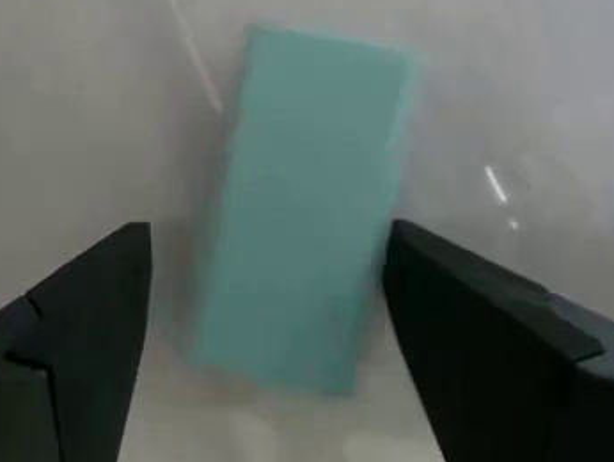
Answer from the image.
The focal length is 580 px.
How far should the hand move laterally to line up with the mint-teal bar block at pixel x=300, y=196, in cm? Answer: 0.2 cm to the right
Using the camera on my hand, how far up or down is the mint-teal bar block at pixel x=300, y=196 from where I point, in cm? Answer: 1.5 cm up
